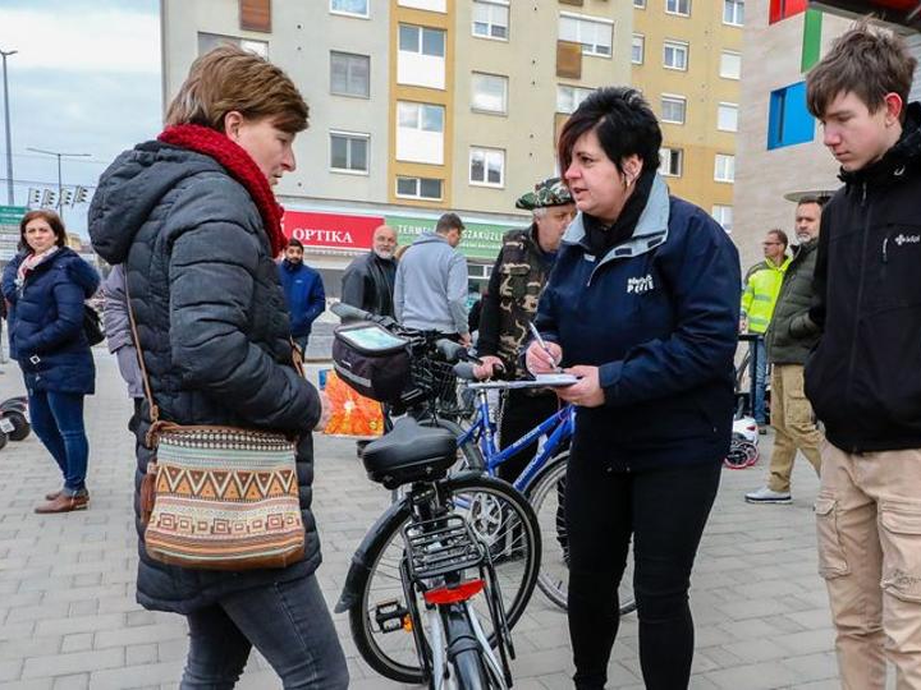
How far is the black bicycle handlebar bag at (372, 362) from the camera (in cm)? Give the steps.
Edges: (373, 320), (373, 400)
Actual size ≈ 20.1 cm
Size in the image = 400 - 320 = 80 px
Focal length ≈ 820 px
Depth = focal length · actual size / size in the image = 820 · 20.1 / 80 = 206.0 cm
